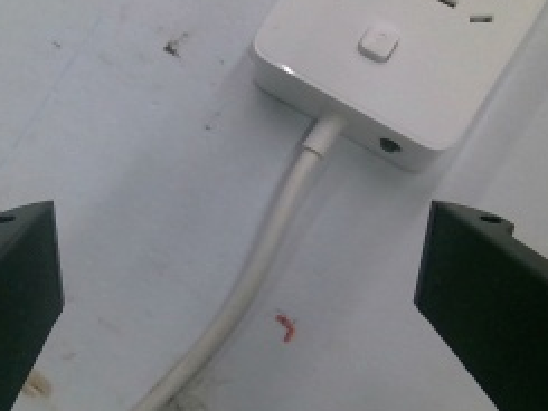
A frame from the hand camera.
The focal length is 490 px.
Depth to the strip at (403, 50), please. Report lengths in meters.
0.194

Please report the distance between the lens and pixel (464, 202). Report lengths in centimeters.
21.2

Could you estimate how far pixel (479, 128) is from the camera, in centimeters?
21.8

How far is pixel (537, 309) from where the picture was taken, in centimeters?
8.2

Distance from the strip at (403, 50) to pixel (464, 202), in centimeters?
6.6

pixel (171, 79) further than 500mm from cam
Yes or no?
no

